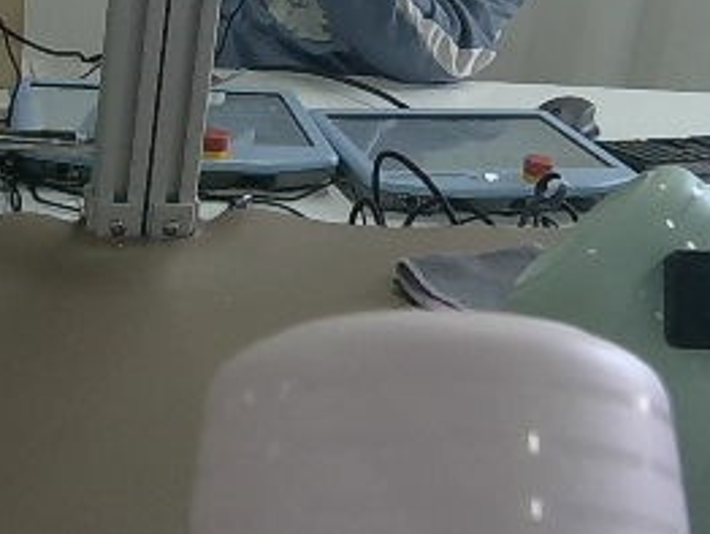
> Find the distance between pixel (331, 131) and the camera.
That's 126.2 centimetres.
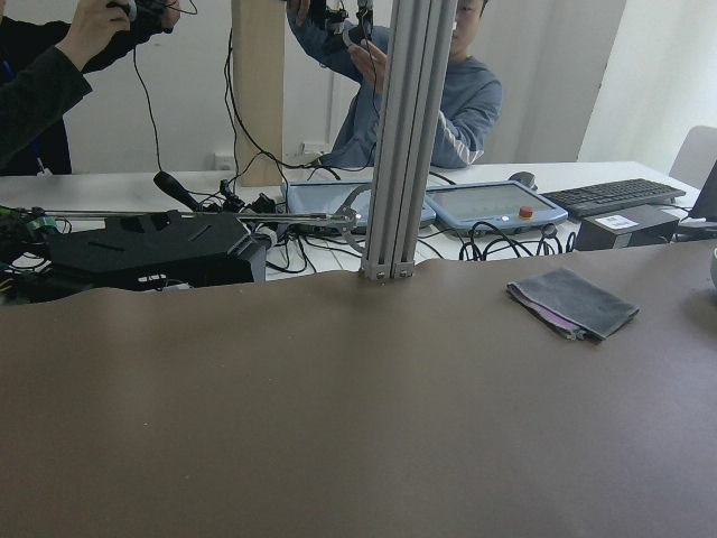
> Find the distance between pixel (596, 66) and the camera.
That's 217.5 centimetres.
